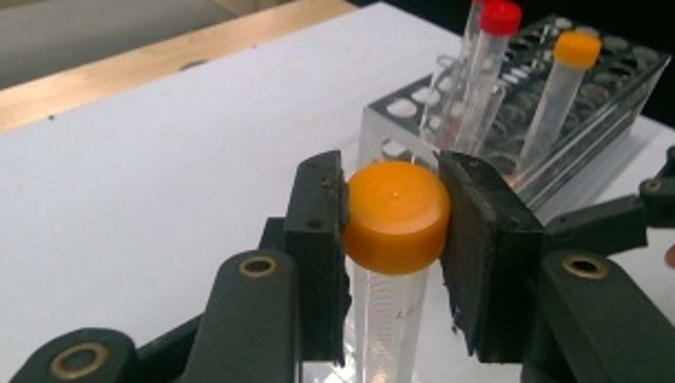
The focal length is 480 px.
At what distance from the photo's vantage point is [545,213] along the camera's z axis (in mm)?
333

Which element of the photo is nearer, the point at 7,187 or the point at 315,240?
the point at 315,240

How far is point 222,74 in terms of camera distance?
17.56 inches

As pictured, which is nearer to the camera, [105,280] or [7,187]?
[105,280]

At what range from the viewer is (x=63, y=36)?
6.293ft

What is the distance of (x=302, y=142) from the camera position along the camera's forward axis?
1.241ft

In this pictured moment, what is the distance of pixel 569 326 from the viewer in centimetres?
6.1

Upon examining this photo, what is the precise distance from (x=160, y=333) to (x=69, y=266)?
0.244ft

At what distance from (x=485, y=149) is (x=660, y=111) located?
76.7cm

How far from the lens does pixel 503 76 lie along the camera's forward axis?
329 mm

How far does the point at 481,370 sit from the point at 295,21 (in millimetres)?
477

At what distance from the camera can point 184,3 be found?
223.7 centimetres

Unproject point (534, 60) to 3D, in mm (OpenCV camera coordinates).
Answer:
(143, -95, 346)

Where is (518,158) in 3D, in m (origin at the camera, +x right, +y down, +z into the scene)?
(0.099, -0.018, 0.260)

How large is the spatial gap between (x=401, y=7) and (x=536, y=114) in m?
1.060

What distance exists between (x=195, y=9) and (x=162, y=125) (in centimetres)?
203.2

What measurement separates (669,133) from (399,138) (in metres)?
0.292

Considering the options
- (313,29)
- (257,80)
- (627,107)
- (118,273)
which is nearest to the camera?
(118,273)

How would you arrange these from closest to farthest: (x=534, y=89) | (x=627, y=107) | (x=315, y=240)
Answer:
(x=315, y=240) < (x=534, y=89) < (x=627, y=107)

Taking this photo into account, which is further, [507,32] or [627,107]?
[627,107]

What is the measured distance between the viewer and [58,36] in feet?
6.283

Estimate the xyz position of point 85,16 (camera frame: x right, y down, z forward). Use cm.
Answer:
(-109.0, -75.6, 206.2)

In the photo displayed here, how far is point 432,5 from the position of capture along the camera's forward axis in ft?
3.801
